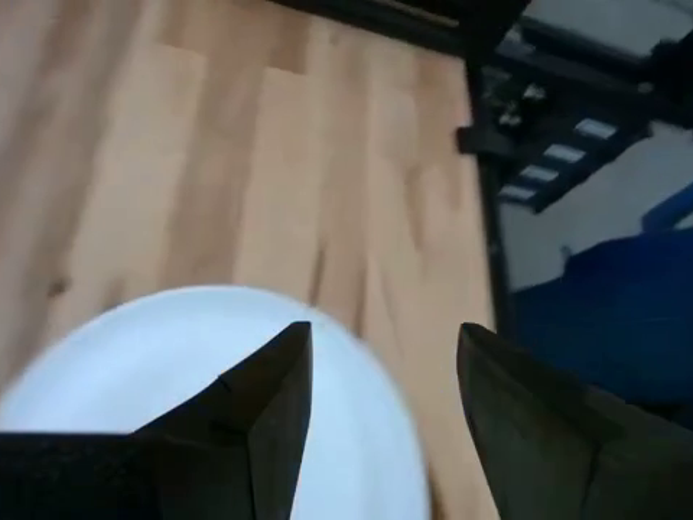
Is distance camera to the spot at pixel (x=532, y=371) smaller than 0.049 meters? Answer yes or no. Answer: no
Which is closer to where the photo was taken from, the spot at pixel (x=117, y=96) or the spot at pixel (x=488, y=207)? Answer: spot at pixel (x=117, y=96)
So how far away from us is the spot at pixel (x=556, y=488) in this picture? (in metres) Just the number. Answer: 0.065
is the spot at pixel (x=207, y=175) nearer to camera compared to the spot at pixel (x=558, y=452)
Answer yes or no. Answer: no
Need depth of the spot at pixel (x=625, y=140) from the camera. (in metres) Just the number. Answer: 0.524
